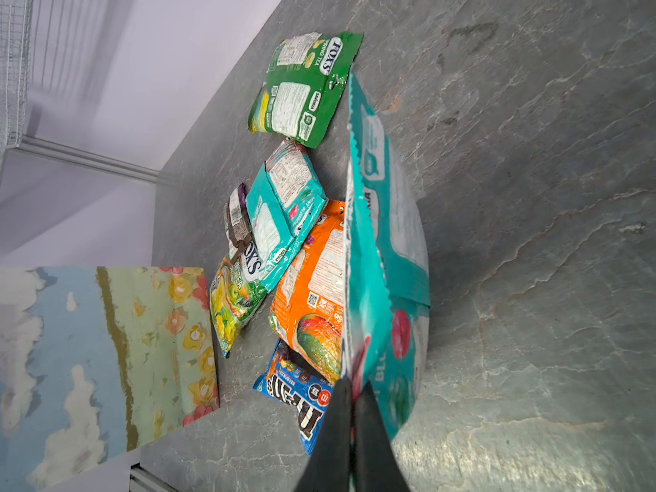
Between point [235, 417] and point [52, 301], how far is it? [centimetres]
25.4
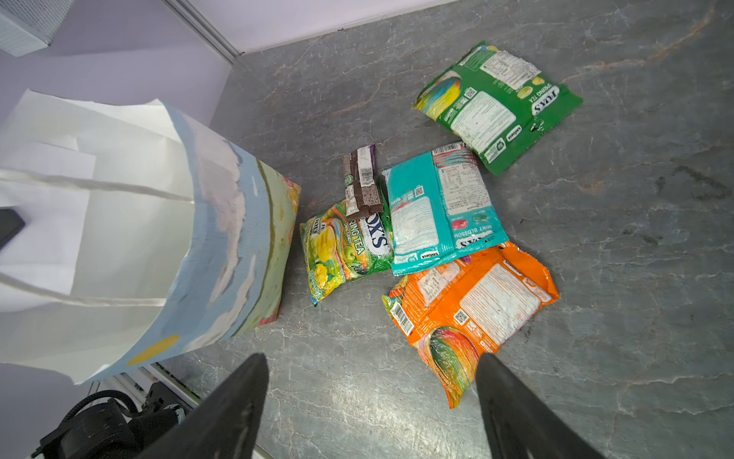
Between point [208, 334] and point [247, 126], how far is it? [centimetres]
49.1
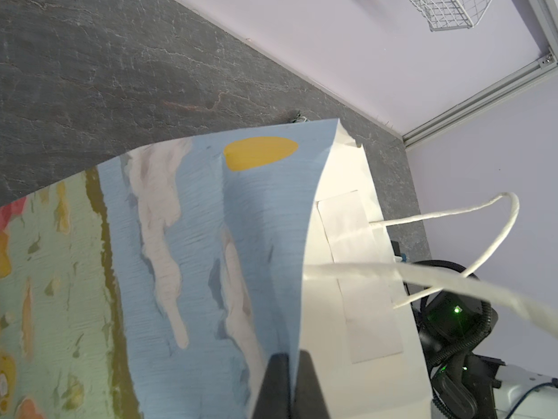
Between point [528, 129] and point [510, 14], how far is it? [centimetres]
26.0
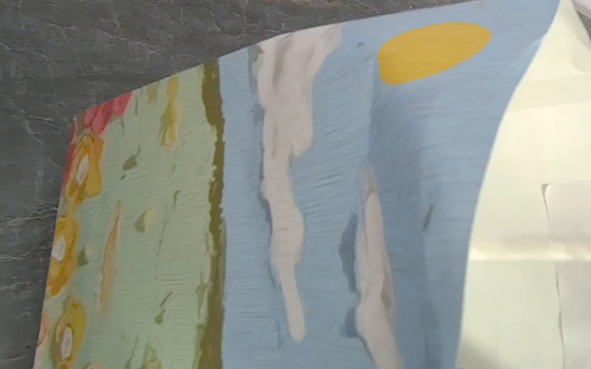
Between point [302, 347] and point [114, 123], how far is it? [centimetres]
16.9
